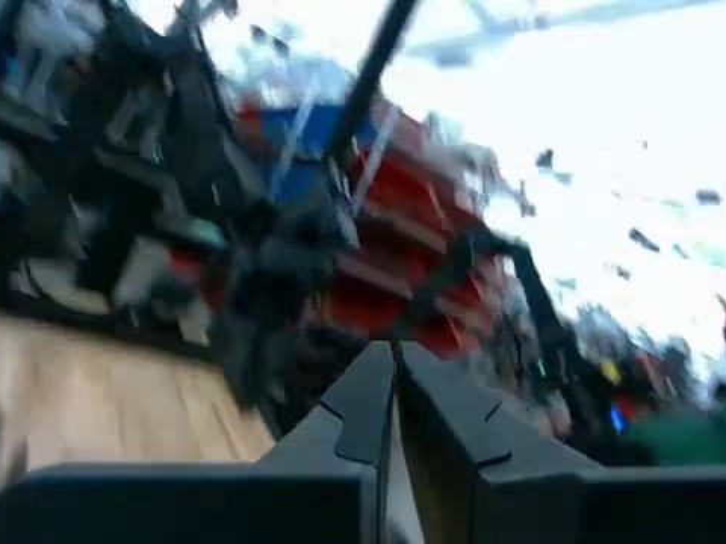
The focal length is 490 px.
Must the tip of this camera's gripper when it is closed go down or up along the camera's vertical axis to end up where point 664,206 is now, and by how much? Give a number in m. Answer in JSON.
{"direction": "up", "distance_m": 0.423}

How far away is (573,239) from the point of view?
3.137m

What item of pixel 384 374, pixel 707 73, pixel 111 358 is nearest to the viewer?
pixel 384 374

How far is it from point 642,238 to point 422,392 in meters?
3.454

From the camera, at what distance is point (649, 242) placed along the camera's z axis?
3061 millimetres

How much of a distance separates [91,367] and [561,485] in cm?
54.9

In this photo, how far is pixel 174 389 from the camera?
20.91 inches

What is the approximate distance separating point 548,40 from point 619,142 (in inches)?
31.67

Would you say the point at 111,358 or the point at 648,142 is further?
the point at 648,142

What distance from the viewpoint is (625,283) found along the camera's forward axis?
121.12 inches

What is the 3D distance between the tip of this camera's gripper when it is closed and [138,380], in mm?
483

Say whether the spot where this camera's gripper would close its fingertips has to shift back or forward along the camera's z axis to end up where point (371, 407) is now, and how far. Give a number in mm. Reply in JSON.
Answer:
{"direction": "back", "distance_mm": 37}

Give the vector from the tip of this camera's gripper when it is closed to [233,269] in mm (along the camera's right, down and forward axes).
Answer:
(-118, -22, 306)

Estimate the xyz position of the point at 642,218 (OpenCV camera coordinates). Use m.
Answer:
(1.727, -0.332, 3.071)

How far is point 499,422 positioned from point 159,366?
1.844 feet

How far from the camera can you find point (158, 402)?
49.0cm

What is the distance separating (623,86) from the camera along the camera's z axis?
310.0 centimetres

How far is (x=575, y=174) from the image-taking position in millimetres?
3163

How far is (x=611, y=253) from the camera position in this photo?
309.2cm

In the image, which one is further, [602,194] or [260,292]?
[602,194]

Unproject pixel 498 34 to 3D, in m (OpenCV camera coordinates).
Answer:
(0.887, -1.566, 3.246)

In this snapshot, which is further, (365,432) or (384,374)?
(384,374)

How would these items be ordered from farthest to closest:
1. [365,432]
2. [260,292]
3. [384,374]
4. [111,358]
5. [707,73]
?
[707,73]
[111,358]
[260,292]
[384,374]
[365,432]

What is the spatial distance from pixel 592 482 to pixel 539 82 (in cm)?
358.7

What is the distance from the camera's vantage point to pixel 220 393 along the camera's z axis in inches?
22.26

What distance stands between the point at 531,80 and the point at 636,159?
2.699 ft

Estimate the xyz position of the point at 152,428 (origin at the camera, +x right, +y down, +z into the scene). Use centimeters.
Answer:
(-19.6, 14.5, 44.6)
